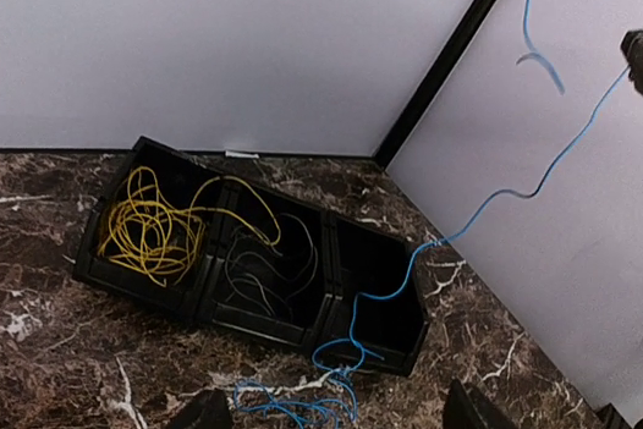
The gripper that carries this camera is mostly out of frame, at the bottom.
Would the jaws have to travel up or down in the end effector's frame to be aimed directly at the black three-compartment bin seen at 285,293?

down

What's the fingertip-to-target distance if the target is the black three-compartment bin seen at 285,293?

39.1 cm

